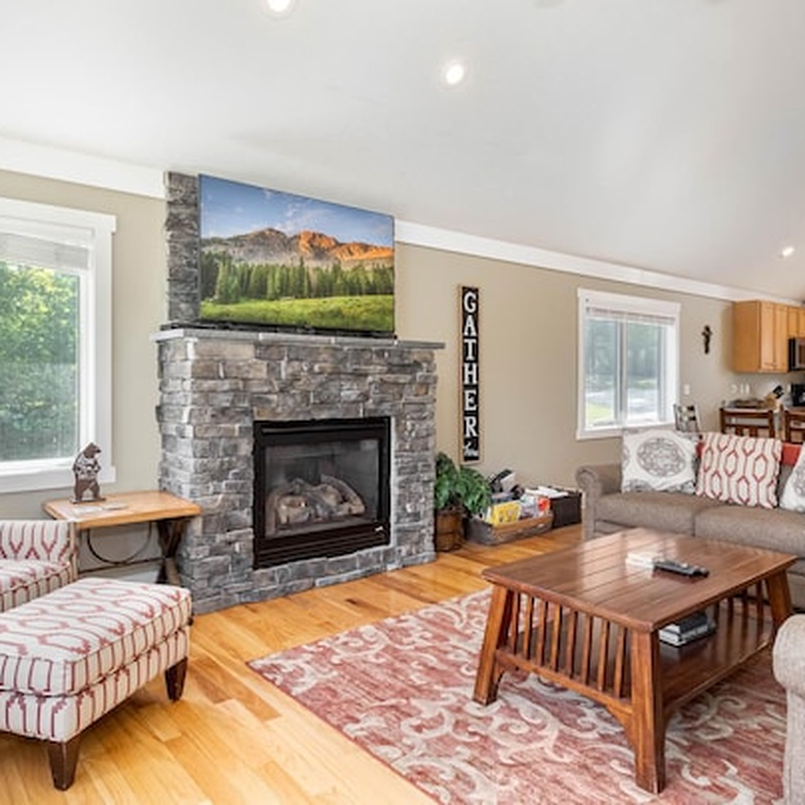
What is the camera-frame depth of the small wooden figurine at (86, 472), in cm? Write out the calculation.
Opposite edges: (92, 442), (91, 499)
Real span parallel to the image plane ≈ 28.7 cm
Span in the image = sqrt((92 - 91)^2 + (499 - 442)^2) = 57 px
Focal length ≈ 660 px
Distance = focal length * real span / span in the image = 660 * 28.7 / 57 = 332.3 cm
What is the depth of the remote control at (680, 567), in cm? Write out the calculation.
Opposite edges: (651, 563), (708, 575)
Real span parallel to the image plane ≈ 23.2 cm
Span in the image = sqrt((708 - 651)^2 + (575 - 563)^2) = 58 px
Distance = focal length * real span / span in the image = 660 * 23.2 / 58 = 264.0 cm
